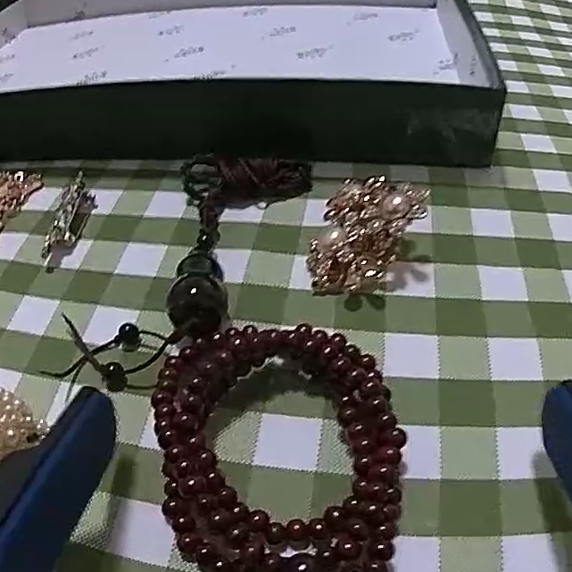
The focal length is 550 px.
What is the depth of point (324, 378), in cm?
13.0
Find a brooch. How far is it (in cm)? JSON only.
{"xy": [365, 234], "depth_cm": 15.6}
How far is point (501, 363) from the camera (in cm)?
13.5
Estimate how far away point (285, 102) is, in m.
0.186
